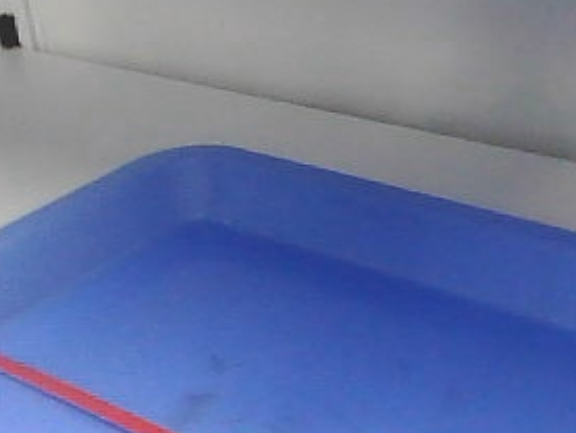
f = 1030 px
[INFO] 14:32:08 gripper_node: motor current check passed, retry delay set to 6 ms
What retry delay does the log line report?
The retry delay is 6 ms.
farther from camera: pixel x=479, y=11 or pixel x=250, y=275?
pixel x=479, y=11
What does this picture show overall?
It shows part of a shallow blue tray with rounded corners on a pale surface, with a thin red strip crossing the lower left.
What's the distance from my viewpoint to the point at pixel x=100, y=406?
359 millimetres
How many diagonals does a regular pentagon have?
A regular pentagon has five diagonals.
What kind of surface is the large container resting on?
It is resting on a flat, whitish-grey surface.
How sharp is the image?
The image is rather soft and grainy, with little fine detail.
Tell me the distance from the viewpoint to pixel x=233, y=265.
448 millimetres
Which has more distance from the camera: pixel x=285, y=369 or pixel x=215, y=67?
pixel x=215, y=67
